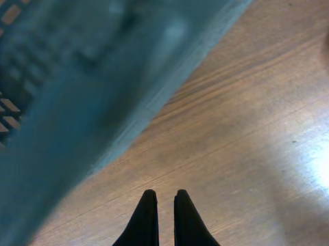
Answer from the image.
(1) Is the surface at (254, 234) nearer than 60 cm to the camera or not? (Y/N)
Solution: Y.
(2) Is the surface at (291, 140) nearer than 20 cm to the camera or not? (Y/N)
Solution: N.
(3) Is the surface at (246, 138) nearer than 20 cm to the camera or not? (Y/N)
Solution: N.
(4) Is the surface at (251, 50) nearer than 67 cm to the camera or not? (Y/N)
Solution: Y.
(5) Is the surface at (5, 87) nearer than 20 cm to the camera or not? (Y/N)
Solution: N.
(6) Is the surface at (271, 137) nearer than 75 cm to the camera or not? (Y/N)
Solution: Y.
